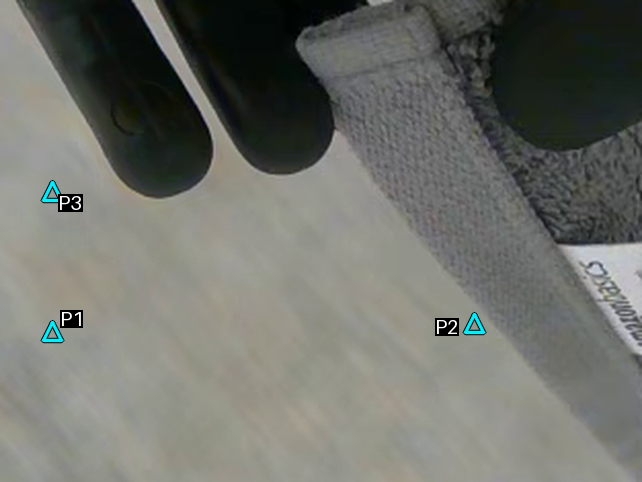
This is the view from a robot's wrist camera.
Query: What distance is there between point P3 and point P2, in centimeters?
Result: 32.5 centimeters
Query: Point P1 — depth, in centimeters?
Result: 60.2 centimeters
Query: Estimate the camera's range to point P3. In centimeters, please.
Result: 60.8 centimeters
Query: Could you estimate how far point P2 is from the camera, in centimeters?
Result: 57.9 centimeters
